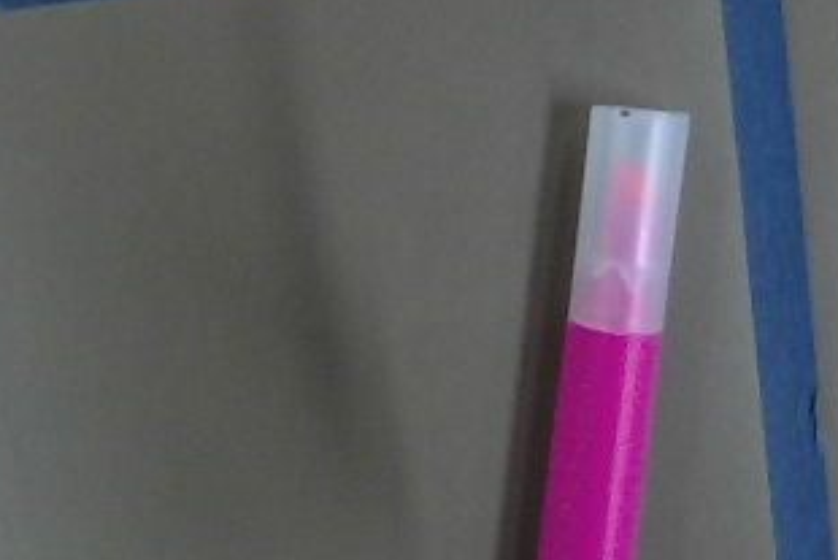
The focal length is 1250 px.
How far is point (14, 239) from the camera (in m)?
0.21
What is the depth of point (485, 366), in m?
0.21
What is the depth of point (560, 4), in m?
0.21
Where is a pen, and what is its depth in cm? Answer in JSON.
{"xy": [633, 174], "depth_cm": 19.9}
